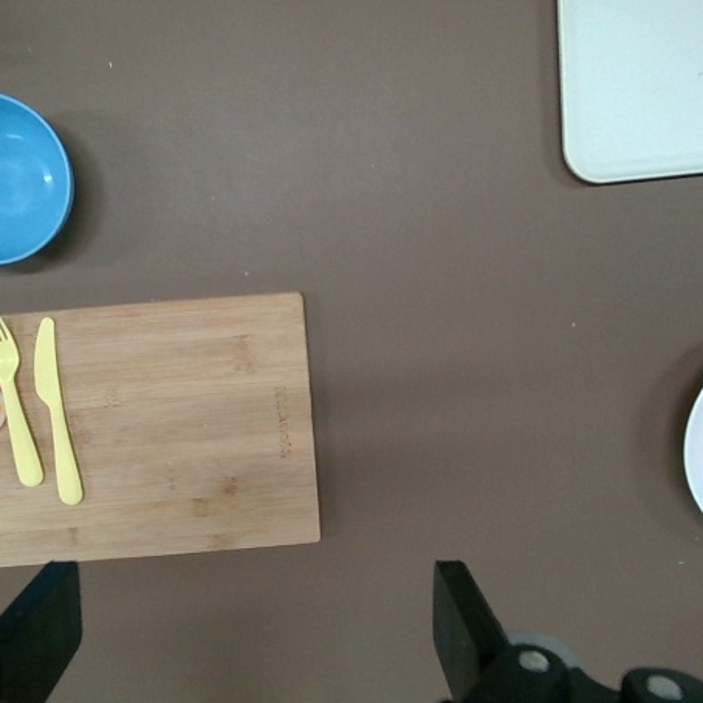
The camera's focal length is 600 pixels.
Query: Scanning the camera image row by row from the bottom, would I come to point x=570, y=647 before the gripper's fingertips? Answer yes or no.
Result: Yes.
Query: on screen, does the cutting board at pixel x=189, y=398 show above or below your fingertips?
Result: Above.
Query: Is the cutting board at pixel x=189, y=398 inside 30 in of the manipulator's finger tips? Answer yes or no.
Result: Yes.
